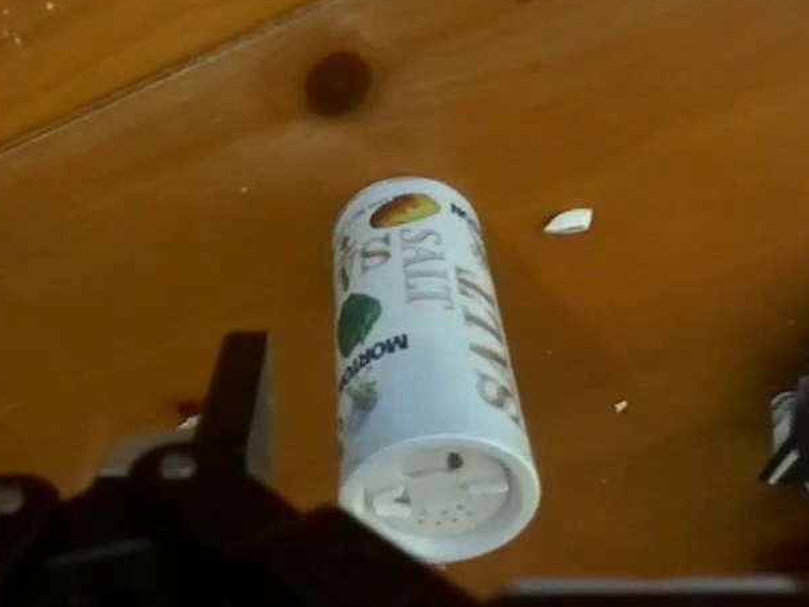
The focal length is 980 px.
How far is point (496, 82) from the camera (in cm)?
24.3
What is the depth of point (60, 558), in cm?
10.7
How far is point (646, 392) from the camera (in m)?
0.317
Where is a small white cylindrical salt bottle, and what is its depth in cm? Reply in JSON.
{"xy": [431, 337], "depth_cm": 21.5}
